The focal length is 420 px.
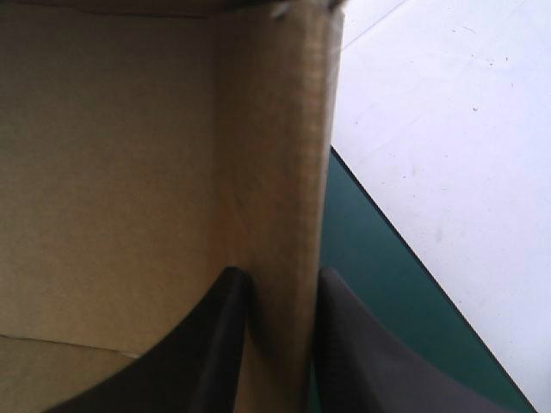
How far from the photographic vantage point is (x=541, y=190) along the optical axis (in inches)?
11.02

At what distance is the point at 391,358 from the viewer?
7.6cm

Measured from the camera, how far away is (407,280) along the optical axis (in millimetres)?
263

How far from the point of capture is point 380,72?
274mm

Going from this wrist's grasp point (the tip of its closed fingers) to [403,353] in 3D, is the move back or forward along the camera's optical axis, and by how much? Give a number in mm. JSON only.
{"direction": "back", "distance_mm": 44}

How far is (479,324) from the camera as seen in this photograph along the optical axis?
283mm

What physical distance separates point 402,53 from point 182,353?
0.25m

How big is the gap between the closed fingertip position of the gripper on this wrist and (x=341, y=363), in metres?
0.04

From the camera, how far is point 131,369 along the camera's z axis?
0.07m

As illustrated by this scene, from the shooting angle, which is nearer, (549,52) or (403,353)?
(403,353)

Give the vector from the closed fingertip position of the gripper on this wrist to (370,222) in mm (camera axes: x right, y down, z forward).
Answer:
(58, -10, 140)

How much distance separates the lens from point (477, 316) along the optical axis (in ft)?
0.93

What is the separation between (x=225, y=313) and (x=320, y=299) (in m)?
0.03

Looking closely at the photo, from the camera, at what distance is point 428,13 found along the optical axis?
10.77 inches

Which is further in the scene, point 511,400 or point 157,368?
point 511,400

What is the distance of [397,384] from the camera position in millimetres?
68

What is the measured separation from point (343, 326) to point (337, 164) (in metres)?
0.18

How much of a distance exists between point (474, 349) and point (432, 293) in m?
0.04

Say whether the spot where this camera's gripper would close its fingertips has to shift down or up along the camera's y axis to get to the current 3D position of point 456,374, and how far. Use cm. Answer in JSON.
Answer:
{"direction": "down", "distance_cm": 8.5}

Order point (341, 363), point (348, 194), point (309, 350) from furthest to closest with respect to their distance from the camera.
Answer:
point (348, 194) → point (309, 350) → point (341, 363)

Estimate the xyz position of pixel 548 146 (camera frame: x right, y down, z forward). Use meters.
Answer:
(0.178, -0.026, 0.278)

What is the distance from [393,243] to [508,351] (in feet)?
0.37

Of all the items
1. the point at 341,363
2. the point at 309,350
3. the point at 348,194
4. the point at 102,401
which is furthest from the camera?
the point at 348,194

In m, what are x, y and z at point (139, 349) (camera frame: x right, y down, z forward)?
(-0.062, 0.075, 0.197)

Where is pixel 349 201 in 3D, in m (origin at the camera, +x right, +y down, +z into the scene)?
(0.046, 0.009, 0.262)

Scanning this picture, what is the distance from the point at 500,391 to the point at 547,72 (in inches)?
8.08

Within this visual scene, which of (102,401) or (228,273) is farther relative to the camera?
(228,273)
